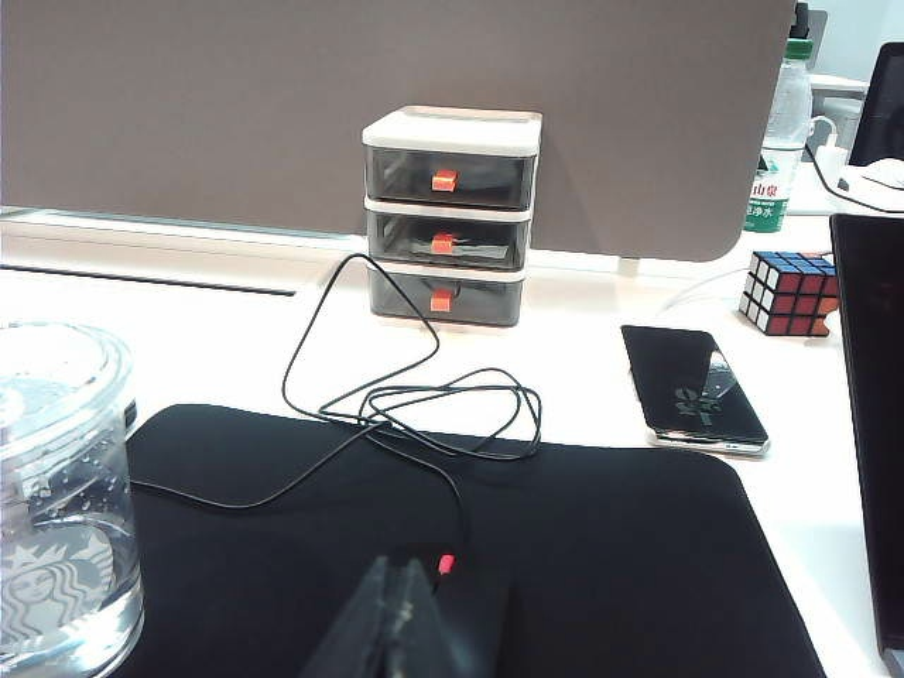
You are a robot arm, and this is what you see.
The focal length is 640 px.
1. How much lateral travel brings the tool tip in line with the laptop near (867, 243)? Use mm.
It comes to 197 mm to the right.
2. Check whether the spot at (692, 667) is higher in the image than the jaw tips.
No.
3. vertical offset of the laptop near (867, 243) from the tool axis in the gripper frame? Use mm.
Go 40 mm down.
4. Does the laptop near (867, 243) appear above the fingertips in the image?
Yes.
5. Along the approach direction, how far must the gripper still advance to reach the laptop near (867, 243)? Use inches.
The laptop near (867, 243) is 8.8 in ahead.
